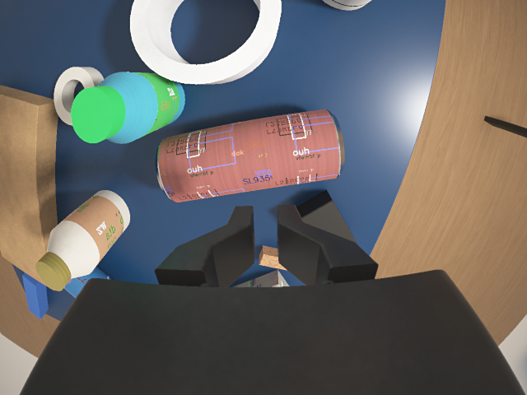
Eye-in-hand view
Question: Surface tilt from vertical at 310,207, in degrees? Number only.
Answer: 1

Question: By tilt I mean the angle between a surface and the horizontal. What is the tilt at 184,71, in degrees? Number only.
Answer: 0

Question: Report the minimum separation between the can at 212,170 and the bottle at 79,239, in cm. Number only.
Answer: 7.3

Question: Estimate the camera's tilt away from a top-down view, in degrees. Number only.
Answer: 25

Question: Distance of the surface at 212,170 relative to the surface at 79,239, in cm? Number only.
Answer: 12.5

